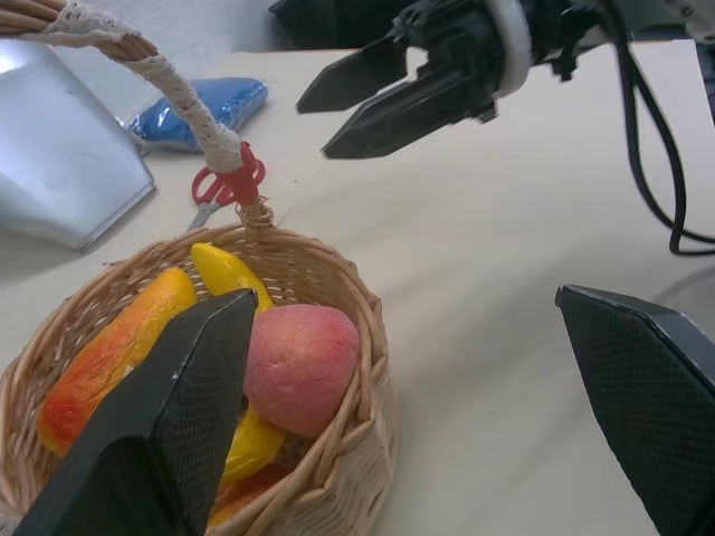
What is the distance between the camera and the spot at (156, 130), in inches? 22.1 in from the camera.
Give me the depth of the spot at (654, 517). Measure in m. Roughly 0.070 m.
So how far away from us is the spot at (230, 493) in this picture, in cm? Depth: 21.1 cm.
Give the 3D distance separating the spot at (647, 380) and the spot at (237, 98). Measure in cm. Straight line: 65.6 cm.
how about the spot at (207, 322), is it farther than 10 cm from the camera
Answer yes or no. No.
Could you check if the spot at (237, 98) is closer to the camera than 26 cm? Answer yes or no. No.
